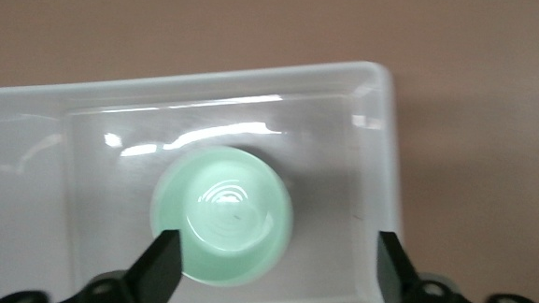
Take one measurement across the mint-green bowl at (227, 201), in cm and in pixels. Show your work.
Actual size ≈ 13.9 cm
Edge pixels: (180, 159), (266, 271)
Apparent size = √((266 - 180)² + (271 - 159)²) = 141 px
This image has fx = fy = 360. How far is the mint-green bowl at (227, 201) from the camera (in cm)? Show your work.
Depth = focal length · actual size / apparent size = 360 · 13.9 / 141 = 35.5 cm
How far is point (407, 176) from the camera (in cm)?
36.7
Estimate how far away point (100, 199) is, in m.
0.362
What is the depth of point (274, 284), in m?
0.365
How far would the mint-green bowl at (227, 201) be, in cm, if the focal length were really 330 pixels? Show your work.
Depth = focal length · actual size / apparent size = 330 · 13.9 / 141 = 32.5 cm
